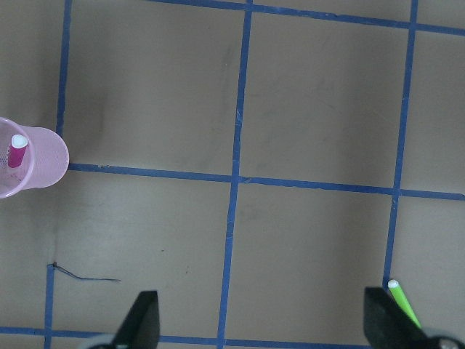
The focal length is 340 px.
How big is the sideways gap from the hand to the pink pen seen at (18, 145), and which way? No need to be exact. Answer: Left by 239 mm.
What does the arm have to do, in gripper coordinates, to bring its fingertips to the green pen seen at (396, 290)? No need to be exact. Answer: Right by 225 mm / down by 149 mm / forward by 321 mm.
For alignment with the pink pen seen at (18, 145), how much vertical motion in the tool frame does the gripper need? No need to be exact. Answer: Up by 67 mm.
